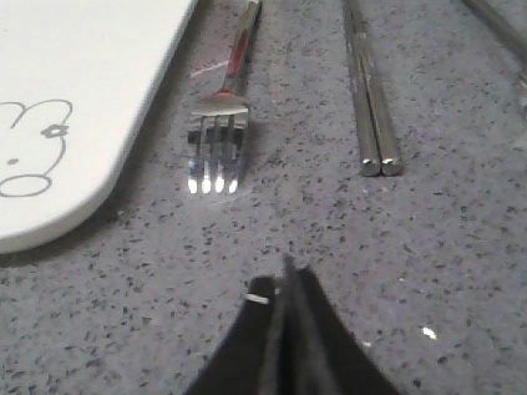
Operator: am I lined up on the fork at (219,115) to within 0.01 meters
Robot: nope
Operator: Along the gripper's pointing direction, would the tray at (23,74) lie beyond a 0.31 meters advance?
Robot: nope
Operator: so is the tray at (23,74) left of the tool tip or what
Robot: yep
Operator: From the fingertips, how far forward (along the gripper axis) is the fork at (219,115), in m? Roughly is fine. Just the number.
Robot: 0.14
